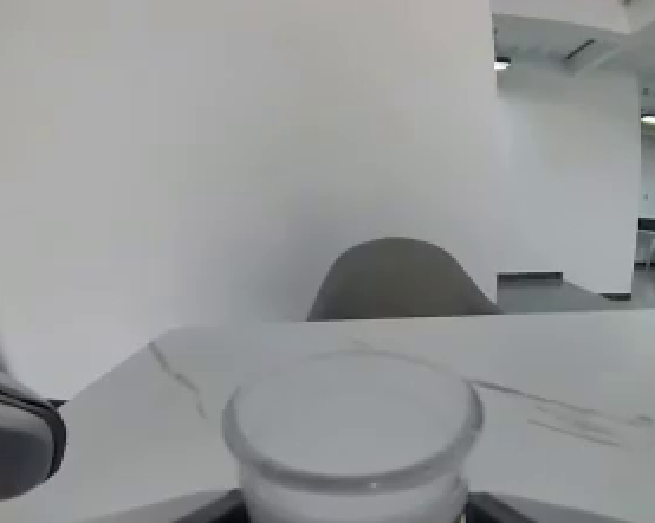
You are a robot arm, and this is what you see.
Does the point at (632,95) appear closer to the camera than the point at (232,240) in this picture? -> no
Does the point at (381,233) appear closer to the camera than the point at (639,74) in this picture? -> yes
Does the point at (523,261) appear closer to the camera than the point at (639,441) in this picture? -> no
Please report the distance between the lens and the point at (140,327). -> 1.3 m
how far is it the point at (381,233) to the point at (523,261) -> 3.3 m
